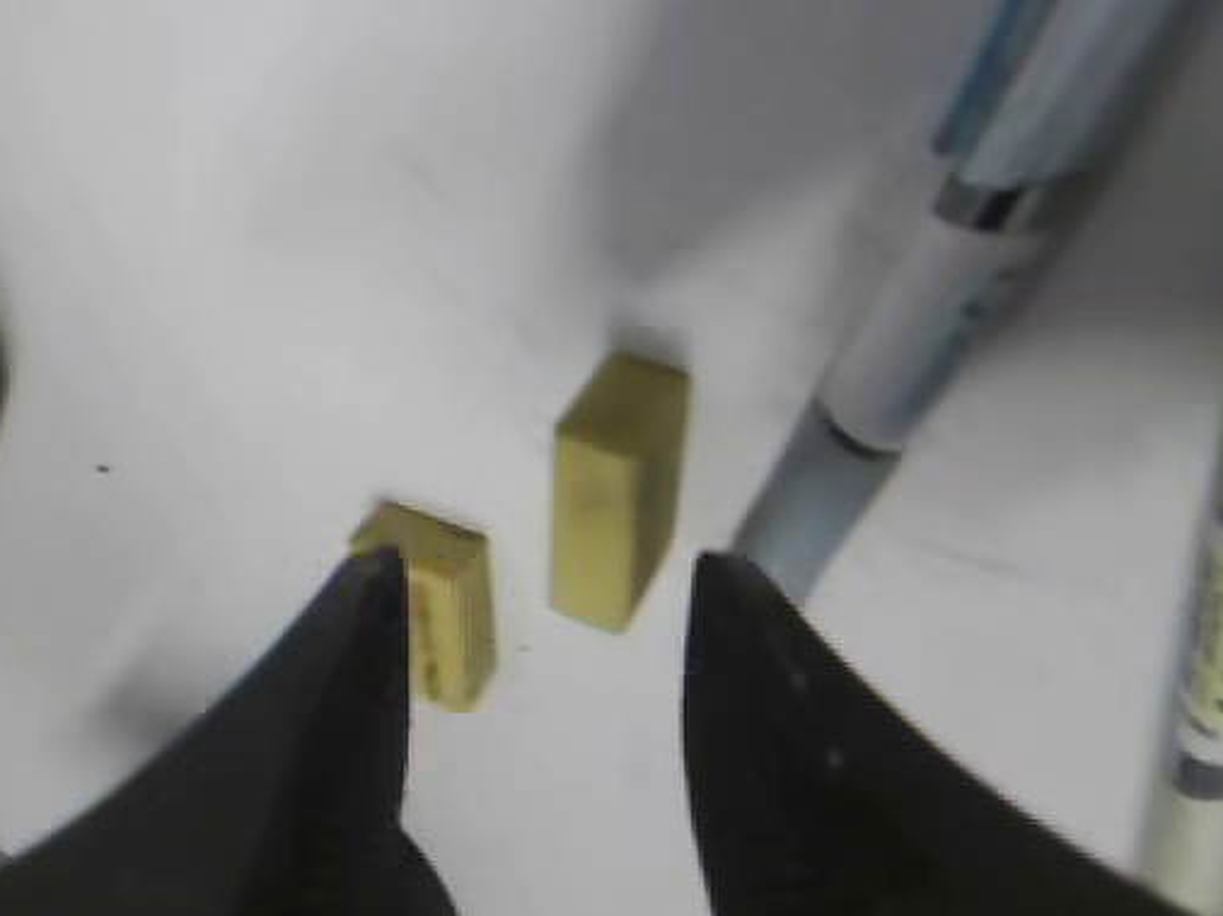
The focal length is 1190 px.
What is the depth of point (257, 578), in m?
0.251
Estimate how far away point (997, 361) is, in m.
0.145
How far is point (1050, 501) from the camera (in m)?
0.152
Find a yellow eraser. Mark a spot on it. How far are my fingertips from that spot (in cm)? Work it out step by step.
Where the fingertips would meet: pixel (543, 670), depth ≈ 12.0 cm
Yellow eraser: pixel (624, 426), depth ≈ 16.0 cm
Ahead = object depth - fingertip depth = 16.0 - 12.0 = 4.0 cm
Right of the fingertips ≈ 1.2 cm
Down from the fingertips ≈ -2.1 cm
Total distance = sqrt(ahead^2 + right^2 + down^2) = sqrt(4.0^2 + 1.2^2 + (-2.1)^2) = 4.7 cm
